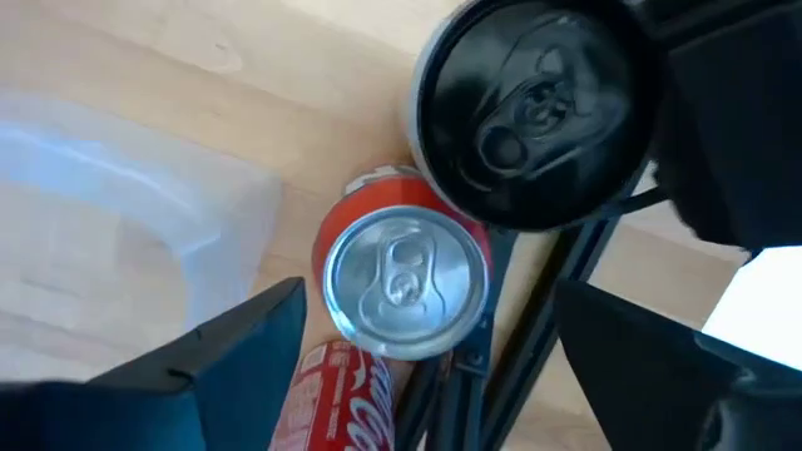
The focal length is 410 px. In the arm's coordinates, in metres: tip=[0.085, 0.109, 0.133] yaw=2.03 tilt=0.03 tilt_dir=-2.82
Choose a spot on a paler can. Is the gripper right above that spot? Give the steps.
Paler can: at (402, 249)
Where the gripper would land: (432, 257)
Offset right in the image ≈ -0.010 m
Offset up in the image ≈ 0.003 m
Image right, in the arm's axes = (cos(yaw), sin(yaw)) = (cos(2.03), sin(2.03)) = (-0.443, 0.896)
Image up, in the arm's axes = (-sin(yaw), cos(yaw)) = (-0.896, -0.443)
Move = offset right * image right + offset up * image up = -0.010 * (-0.443, 0.896) + 0.003 * (-0.896, -0.443) = (0.002, -0.010) m
Target = tip + move = (0.085, 0.109) + (0.002, -0.010) = (0.087, 0.099) m
Length of the move = sqrt(0.002^2 + (-0.010)^2) = 0.010 m
Lined up (within 0.02 m)? 0.010 < 0.02, so yes
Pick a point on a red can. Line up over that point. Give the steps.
Red can: at (335, 419)
Where the gripper would land: (432, 257)
Offset right in the image ≈ -0.044 m
Offset up in the image ≈ -0.104 m
Image right, in the arm's axes = (cos(yaw), sin(yaw)) = (cos(2.03), sin(2.03)) = (-0.443, 0.896)
Image up, in the arm's axes = (-sin(yaw), cos(yaw)) = (-0.896, -0.443)
Move = offset right * image right + offset up * image up = -0.044 * (-0.443, 0.896) + (-0.104) * (-0.896, -0.443) = (0.113, 0.007) m
Target = tip + move = (0.085, 0.109) + (0.113, 0.007) = (0.198, 0.116) m
Length of the move = sqrt(0.113^2 + 0.007^2) = 0.113 m
Lined up already (within 0.02 m)? 0.113 >= 0.02, so no
